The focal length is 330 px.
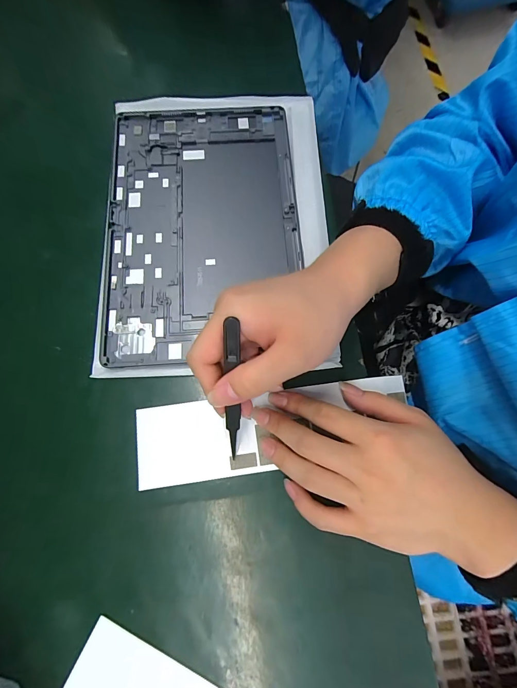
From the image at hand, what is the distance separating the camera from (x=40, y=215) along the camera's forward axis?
31.5cm

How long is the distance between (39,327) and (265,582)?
26.5 centimetres

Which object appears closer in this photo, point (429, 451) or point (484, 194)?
point (429, 451)

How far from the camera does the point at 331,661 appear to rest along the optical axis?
217 millimetres

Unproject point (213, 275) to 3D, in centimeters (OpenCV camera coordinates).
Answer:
(-3.9, -6.0, 28.6)

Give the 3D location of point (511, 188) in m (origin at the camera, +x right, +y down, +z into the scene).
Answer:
(0.176, -0.108, 0.228)

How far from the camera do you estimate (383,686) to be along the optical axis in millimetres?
213

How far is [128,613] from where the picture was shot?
220 millimetres

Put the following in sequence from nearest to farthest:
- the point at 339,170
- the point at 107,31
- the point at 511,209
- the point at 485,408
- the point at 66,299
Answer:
the point at 511,209, the point at 485,408, the point at 66,299, the point at 107,31, the point at 339,170

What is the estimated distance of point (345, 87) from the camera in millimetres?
579

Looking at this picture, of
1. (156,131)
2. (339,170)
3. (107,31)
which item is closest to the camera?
(156,131)

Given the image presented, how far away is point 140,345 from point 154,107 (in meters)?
0.244

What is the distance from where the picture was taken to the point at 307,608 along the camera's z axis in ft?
0.737

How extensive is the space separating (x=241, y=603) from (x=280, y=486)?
7.9 centimetres

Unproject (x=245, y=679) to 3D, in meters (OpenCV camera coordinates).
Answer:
(-0.008, 0.215, 0.210)

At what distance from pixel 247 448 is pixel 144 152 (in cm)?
29.1

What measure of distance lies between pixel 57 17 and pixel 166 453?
540 millimetres

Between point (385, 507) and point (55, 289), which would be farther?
point (55, 289)

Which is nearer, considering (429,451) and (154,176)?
(429,451)

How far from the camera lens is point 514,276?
0.667 ft

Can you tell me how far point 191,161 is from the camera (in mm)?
319

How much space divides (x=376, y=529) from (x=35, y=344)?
29.1 cm

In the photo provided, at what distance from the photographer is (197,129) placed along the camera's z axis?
12.80 inches
